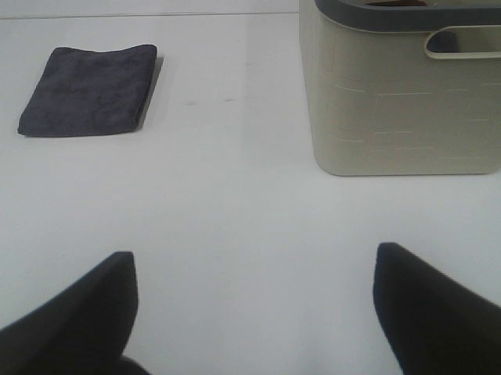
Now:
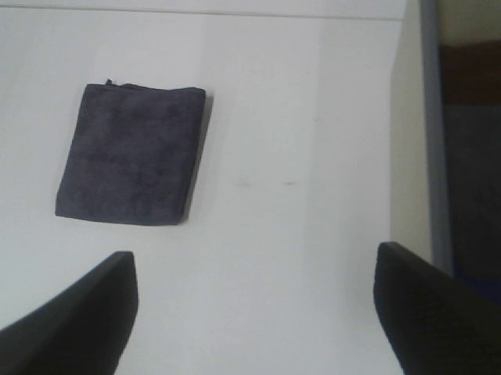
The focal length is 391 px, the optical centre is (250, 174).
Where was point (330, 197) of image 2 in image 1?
[262, 104]
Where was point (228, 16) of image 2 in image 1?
[173, 16]
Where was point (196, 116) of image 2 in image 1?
[149, 61]
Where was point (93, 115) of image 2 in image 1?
[59, 64]
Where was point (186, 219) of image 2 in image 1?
[141, 128]
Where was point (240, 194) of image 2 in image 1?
[188, 110]
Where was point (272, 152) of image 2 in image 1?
[212, 84]
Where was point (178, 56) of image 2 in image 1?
[133, 38]
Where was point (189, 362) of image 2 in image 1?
[145, 221]
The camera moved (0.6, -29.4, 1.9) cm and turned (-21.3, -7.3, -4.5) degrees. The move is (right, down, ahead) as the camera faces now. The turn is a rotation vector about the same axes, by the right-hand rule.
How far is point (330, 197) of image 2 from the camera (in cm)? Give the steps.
Match in image 1: (262, 104)
Lens distortion: small
Without the rotation = (262, 104) rotated by (21.3, 7.3, 4.5) degrees = (332, -64)
Disparity in y = -64 - 197 = -261 px
Pixels from centre = -64 - 174 = -238 px
Depth = (focal length * move down - pixels from centre * move ahead) / disparity = (391 * (-29.4) - (-238) * 1.9) / (-261) = (-11495.4 - (-452.2)) / (-261) = -11043.2 / (-261) = 42.3 cm
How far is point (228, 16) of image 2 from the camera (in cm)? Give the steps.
Match in image 1: (173, 16)
Lens distortion: small
Without the rotation = (173, 16) rotated by (21.3, 7.3, 4.5) degrees = (233, -195)
Disparity in y = -195 - 16 = -211 px
Pixels from centre = -195 - 174 = -369 px
Depth = (focal length * move down - pixels from centre * move ahead) / disparity = (391 * (-29.4) - (-369) * 1.9) / (-211) = (-11495.4 - (-701.1)) / (-211) = -10794.3 / (-211) = 51.2 cm
